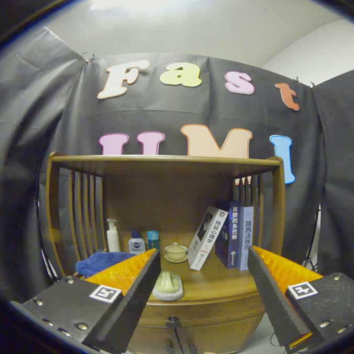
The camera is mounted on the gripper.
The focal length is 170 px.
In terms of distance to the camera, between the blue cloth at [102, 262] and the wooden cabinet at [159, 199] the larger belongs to the wooden cabinet.
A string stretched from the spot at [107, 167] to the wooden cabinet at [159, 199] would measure 29 centimeters.
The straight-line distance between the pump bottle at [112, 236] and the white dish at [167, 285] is 33 centimeters.
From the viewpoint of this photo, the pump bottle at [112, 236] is 57 centimeters away.
